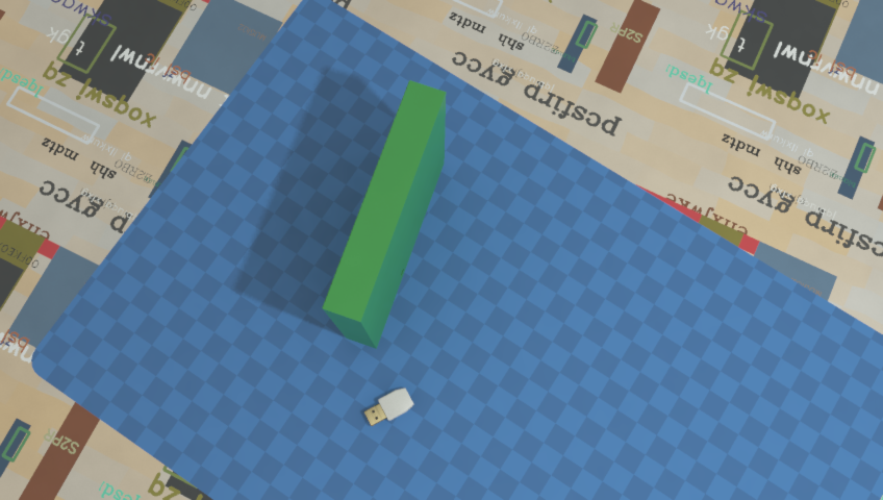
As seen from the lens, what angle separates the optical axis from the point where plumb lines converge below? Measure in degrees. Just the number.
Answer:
13
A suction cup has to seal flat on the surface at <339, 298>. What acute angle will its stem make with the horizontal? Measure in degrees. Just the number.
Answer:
90
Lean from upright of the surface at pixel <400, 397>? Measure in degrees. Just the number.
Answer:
85
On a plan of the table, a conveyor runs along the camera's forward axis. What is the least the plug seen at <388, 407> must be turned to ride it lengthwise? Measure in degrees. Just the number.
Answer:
60
